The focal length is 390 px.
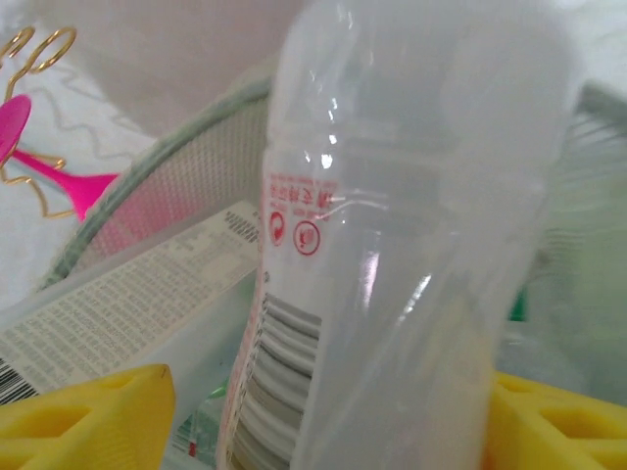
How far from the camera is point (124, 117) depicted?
50.1cm

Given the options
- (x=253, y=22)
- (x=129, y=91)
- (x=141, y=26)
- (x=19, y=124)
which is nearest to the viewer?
(x=19, y=124)

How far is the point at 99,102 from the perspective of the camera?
48.4 cm

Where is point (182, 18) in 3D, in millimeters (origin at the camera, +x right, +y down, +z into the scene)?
(-117, -198, 344)

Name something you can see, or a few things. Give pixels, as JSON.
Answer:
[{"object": "clear bottle", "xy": [411, 244]}]

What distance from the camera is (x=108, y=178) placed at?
1.004 ft

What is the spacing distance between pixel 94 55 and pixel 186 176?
1.001 feet

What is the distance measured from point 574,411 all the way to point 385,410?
34mm

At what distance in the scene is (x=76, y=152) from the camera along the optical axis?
622mm

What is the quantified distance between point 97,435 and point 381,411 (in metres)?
0.051

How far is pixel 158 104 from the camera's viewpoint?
0.463 m

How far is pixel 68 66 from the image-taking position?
0.431 metres

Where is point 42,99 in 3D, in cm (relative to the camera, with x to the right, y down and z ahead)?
(-35.6, -18.3, 50.2)

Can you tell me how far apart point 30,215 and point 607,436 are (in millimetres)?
830

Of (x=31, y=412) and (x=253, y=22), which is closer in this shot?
(x=31, y=412)

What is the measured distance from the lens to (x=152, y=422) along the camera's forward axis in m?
0.083

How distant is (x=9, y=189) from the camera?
65.1 centimetres

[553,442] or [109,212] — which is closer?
[553,442]
